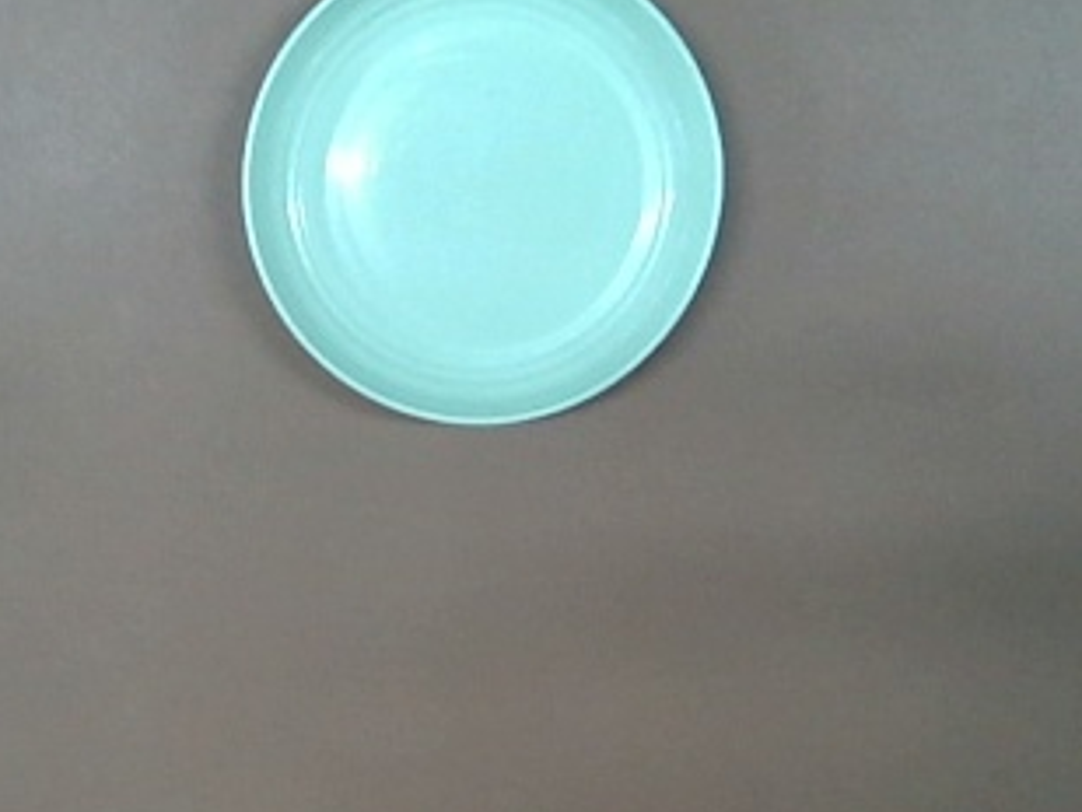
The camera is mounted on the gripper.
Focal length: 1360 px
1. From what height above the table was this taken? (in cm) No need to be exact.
60
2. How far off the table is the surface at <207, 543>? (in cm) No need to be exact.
0
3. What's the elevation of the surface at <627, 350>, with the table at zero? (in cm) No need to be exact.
2
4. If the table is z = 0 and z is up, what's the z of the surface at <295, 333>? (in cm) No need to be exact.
3
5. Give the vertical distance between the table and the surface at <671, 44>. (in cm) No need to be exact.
2
